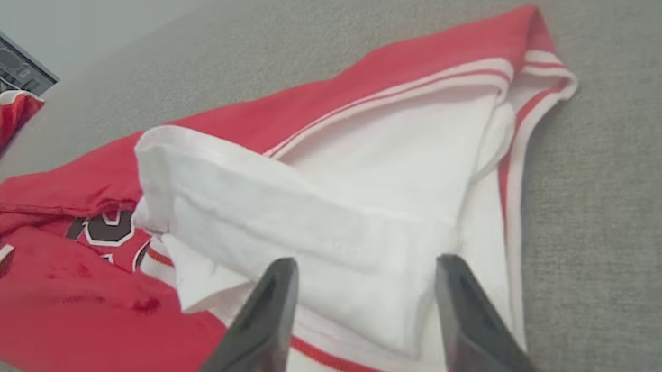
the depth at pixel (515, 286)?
0.122 m.

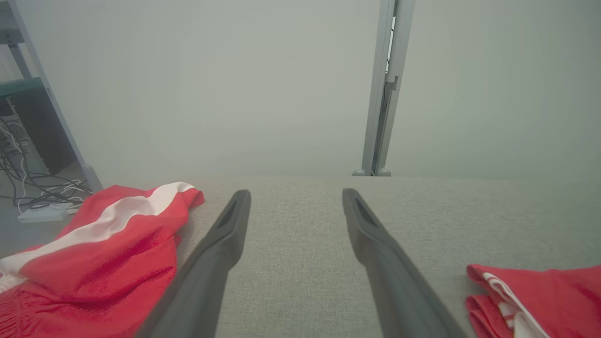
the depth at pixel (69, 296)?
0.169 m.

